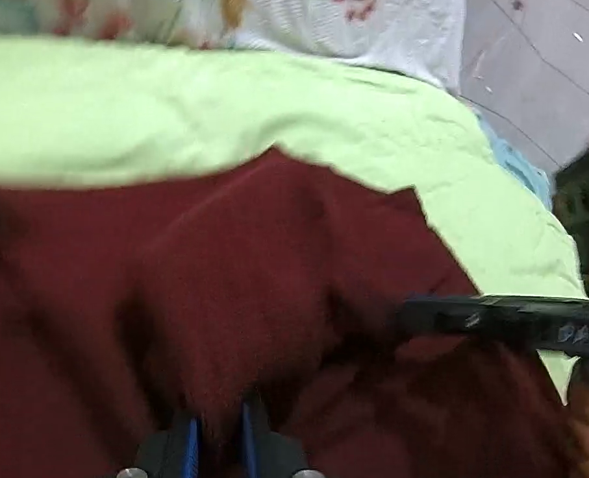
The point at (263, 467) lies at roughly 8 centimeters from the camera.
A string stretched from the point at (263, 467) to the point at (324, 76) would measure 59 centimeters.
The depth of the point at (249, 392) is 12 centimeters.
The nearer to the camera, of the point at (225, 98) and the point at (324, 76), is the point at (225, 98).
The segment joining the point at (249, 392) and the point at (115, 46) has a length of 44 centimeters.
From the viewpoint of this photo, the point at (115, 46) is 40 centimeters away.
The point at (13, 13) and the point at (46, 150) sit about 21 centimeters from each other.
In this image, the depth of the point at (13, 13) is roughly 29 centimeters.
